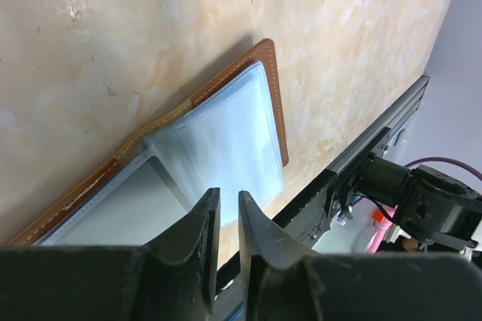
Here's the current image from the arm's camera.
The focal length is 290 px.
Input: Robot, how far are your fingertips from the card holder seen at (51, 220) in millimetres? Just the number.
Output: 78
